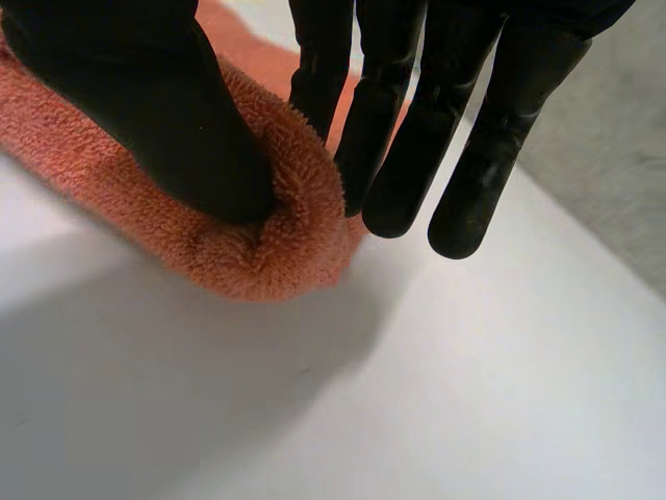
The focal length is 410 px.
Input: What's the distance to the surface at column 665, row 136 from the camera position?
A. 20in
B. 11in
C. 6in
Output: A
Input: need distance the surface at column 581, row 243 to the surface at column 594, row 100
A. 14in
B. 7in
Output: B
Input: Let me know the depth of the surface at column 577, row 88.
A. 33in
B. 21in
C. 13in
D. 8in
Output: B
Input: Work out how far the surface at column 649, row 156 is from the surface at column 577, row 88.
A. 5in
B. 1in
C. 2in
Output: A
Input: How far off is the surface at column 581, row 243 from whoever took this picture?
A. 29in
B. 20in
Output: B
